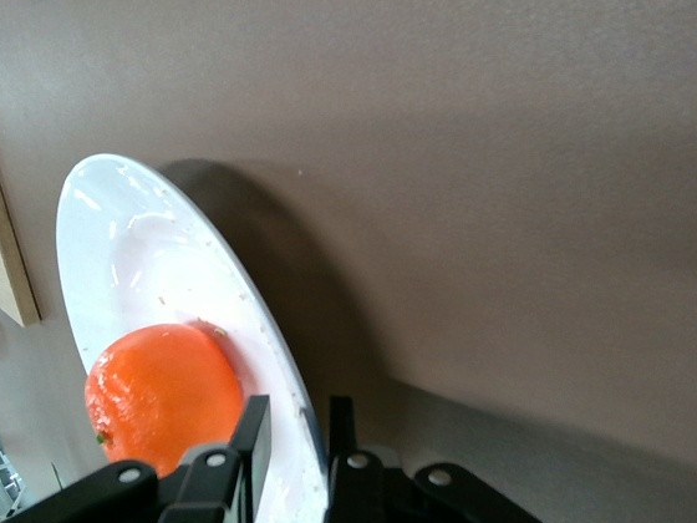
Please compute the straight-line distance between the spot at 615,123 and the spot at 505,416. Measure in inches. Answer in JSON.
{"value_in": 3.3}
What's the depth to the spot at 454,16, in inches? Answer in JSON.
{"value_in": 4.5}
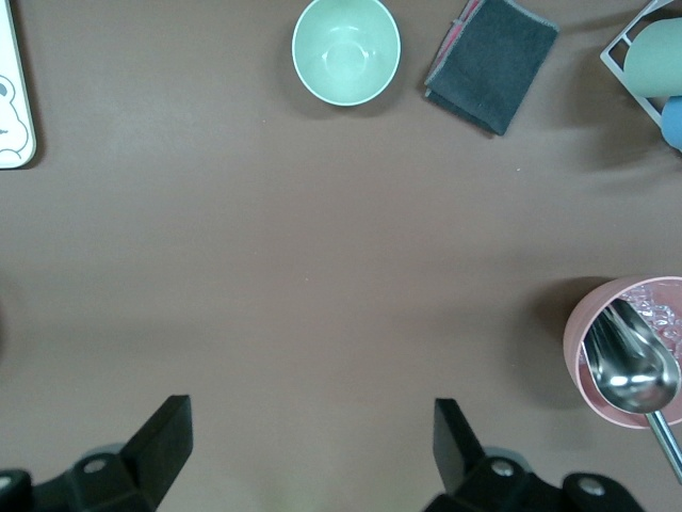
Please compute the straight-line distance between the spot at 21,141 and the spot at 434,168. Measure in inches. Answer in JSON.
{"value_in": 20.4}
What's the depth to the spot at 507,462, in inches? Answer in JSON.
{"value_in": 4.1}
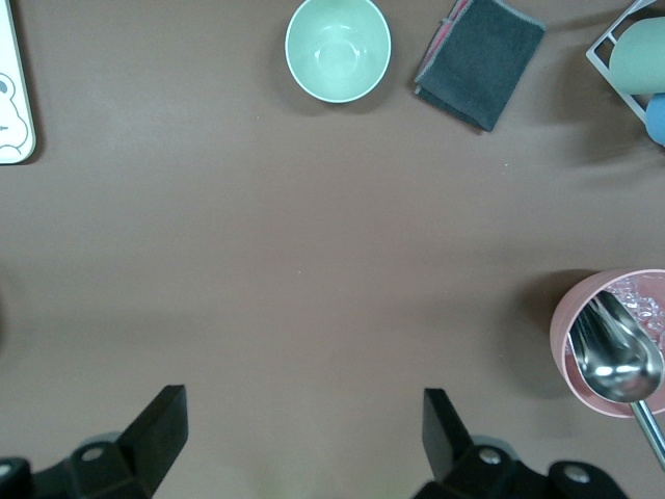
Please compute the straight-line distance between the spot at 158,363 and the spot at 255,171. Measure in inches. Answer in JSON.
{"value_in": 12.4}
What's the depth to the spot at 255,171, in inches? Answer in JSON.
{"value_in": 20.8}
